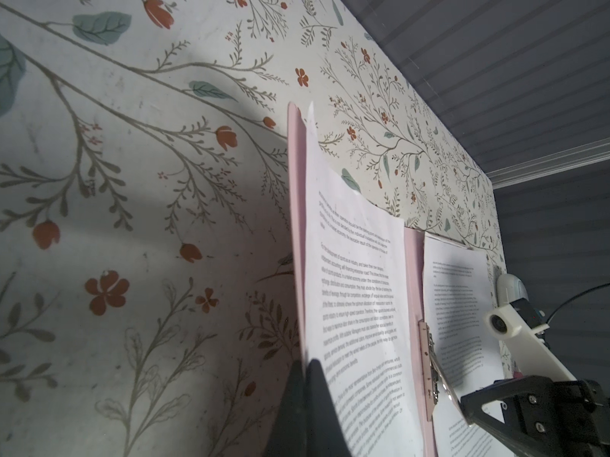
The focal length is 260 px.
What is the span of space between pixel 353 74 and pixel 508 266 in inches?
28.39

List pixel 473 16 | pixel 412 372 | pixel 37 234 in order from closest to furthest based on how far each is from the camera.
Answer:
pixel 37 234, pixel 412 372, pixel 473 16

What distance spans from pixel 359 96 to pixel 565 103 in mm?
504

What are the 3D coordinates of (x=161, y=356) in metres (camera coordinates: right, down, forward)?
(-0.069, 0.058, 0.124)

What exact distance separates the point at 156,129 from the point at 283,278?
11.3 centimetres

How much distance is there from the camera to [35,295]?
99 millimetres

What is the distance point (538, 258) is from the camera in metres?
0.679

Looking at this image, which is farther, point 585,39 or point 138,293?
point 585,39

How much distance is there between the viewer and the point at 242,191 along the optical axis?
0.558ft

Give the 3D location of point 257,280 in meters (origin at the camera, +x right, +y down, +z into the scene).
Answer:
(-0.030, 0.031, 0.166)

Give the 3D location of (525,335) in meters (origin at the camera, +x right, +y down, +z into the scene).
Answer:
(0.244, 0.110, 0.282)

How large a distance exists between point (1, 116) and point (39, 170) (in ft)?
0.072

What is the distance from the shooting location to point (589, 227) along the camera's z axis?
2.032 feet

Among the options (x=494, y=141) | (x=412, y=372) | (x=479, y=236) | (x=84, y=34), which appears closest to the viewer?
(x=84, y=34)

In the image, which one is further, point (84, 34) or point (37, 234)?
point (84, 34)

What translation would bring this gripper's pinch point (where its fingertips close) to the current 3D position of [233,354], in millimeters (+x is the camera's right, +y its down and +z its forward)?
(-40, 17, 53)

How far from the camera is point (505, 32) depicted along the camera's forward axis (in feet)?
1.259

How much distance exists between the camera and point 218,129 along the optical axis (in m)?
0.166

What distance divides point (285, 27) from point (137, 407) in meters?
0.274

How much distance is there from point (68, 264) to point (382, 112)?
1.119 ft

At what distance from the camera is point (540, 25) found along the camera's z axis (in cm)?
37.2

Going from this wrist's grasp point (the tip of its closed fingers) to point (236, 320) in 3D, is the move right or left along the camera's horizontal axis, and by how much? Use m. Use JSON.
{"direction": "left", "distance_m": 0.040}

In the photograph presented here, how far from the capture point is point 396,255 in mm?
276

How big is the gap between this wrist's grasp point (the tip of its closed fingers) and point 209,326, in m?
0.070

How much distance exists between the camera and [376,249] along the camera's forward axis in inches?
9.56

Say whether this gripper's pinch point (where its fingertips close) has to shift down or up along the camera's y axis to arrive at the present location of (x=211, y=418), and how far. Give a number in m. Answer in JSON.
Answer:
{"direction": "down", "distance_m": 0.042}

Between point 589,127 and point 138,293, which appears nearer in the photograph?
point 138,293
